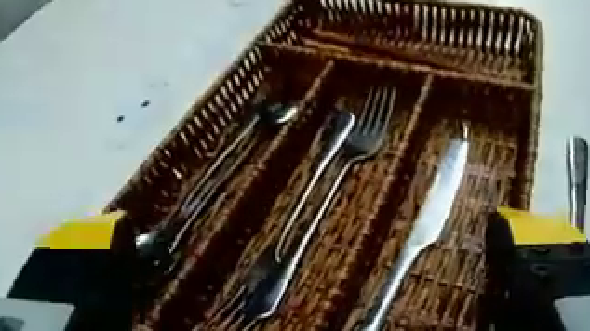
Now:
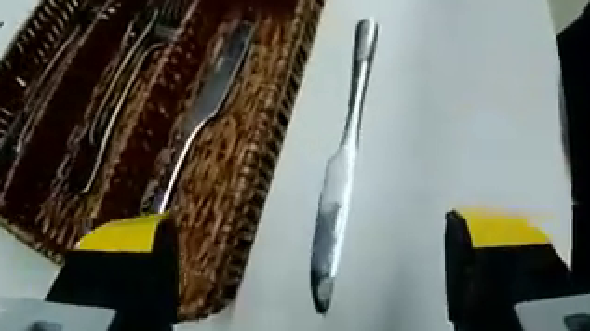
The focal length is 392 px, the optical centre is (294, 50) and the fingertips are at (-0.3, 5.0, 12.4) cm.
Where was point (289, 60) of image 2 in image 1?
[513, 184]
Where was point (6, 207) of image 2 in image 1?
[160, 322]
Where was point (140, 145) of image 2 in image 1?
[354, 274]
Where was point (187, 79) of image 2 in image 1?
[401, 198]
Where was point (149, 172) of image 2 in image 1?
[353, 301]
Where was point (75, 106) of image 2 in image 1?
[254, 216]
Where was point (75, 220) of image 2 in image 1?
out of view
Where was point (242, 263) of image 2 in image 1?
out of view
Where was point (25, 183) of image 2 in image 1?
[186, 296]
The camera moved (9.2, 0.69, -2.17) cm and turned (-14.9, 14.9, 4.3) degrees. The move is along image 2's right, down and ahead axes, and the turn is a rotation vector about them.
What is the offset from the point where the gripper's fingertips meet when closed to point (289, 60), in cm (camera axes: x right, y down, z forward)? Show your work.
Same point in image 1: (513, 184)
Lens distortion: too large to triangulate
Depth by eye ≈ 26.8 cm
Right of the camera = (x − centre x) × depth / focal length = (289 − 294) × 26.8 / 392 = -0.3 cm
Down from the camera = (y − centre y) × depth / focal length = (60 − 50) × 26.8 / 392 = 0.7 cm
From the fingertips = (right, down, depth) − fingertips = (-0.3, 0.7, 26.8) − (-0.3, 5.0, 12.4) = (0.0, -4.3, 14.4) cm
Between the fingers? no
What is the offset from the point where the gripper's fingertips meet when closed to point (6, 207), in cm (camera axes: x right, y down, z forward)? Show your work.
Same point in image 1: (160, 322)
Lens distortion: too large to triangulate
Depth by eye ≈ 20.9 cm
Right of the camera ≈ -20.8 cm
Down from the camera ≈ 11.4 cm
From the fingertips = (right, down, depth) − fingertips = (-20.8, 11.4, 20.9) − (-0.3, 5.0, 12.4) = (-20.5, 6.4, 8.5) cm
Between the fingers? no
